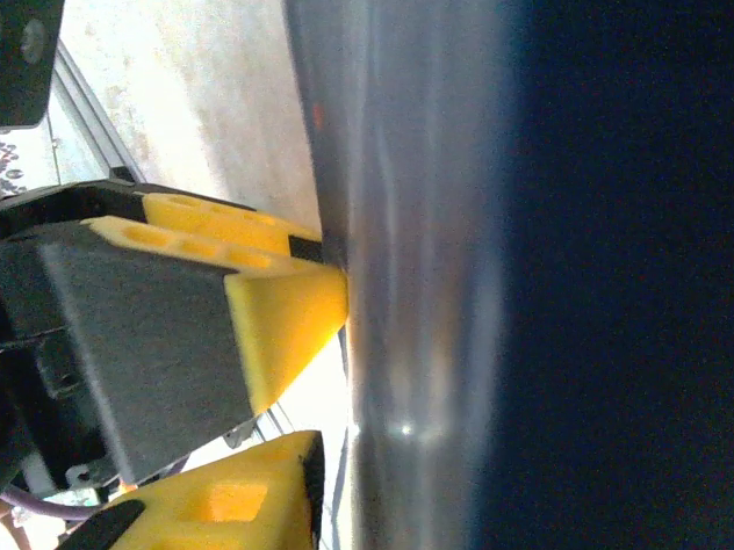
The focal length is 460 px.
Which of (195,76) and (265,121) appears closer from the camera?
(265,121)

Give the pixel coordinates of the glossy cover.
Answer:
[577,275]

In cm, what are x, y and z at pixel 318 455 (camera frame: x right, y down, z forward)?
(-0.9, 3.3, 8.4)

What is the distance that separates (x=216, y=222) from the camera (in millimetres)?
144

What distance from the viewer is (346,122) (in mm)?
131

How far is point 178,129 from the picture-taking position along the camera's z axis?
22.4 centimetres

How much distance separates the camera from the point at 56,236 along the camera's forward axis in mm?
89

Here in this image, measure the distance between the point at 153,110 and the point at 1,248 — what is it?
0.183 meters

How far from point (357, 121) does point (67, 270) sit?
8.0 cm

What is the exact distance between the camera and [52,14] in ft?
0.379

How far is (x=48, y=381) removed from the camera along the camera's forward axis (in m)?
0.098

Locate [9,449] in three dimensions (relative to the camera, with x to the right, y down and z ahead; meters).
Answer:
(-0.079, 0.038, 0.099)

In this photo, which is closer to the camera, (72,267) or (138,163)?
(72,267)

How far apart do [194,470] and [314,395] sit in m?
0.123

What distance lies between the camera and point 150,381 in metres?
0.096

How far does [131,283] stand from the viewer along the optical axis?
3.46 inches

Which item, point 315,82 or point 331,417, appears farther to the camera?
point 331,417
